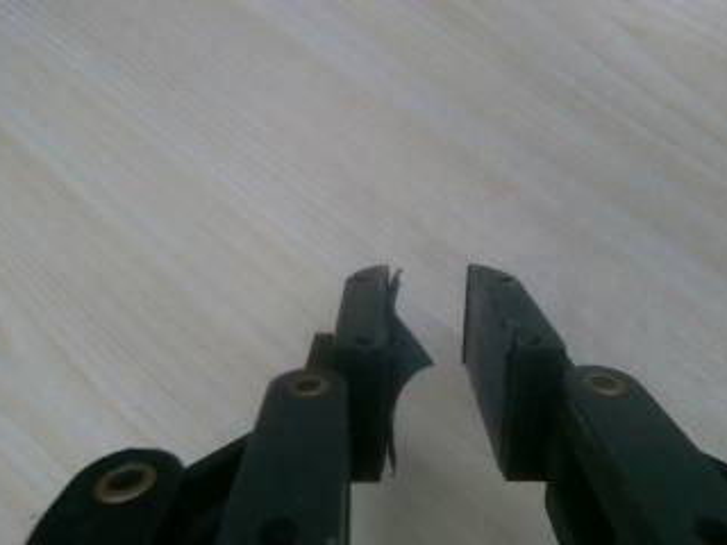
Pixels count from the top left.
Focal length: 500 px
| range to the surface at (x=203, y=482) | 0.06m |
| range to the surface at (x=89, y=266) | 0.15m |
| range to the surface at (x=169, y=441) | 0.14m |
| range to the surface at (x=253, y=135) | 0.16m |
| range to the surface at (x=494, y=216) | 0.14m |
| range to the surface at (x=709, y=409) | 0.12m |
